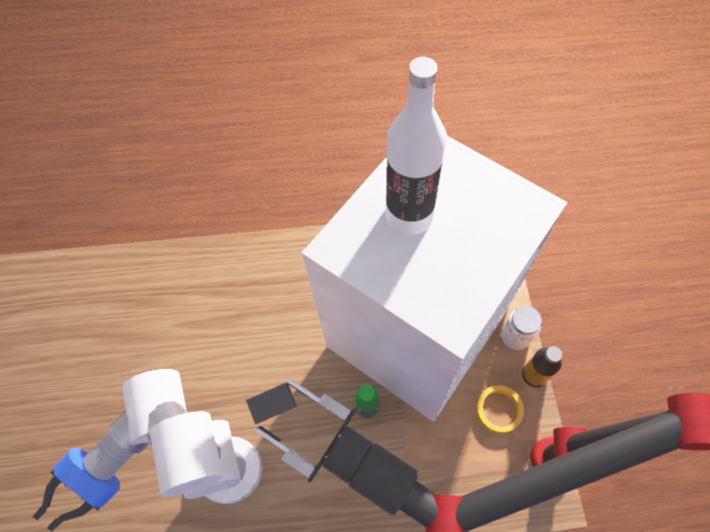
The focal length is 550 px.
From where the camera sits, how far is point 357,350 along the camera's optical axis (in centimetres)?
109.2

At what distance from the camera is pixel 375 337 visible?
94.3 cm

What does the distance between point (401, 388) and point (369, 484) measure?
33.6cm

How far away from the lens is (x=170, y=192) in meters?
2.360

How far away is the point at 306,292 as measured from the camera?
130.3cm

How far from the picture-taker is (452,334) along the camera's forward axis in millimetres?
774

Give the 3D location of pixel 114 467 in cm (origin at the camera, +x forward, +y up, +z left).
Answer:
(95.7, -33.7, 40.0)

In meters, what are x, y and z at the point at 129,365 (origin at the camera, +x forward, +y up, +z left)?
(1.242, -0.216, 0.488)

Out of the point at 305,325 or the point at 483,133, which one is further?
the point at 483,133

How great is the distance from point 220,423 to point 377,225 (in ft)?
1.457

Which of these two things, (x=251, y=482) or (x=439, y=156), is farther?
(x=251, y=482)

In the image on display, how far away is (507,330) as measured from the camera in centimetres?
117.4

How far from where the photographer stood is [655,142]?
239.3cm

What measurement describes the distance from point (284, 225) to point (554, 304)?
1.109 meters

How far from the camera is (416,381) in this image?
0.996m

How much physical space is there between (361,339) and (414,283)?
24.1 centimetres

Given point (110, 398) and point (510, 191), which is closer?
point (510, 191)

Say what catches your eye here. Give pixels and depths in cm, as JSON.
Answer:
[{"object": "block", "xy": [271, 402], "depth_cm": 84.1}, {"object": "bottle", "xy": [543, 366], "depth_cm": 107.9}]
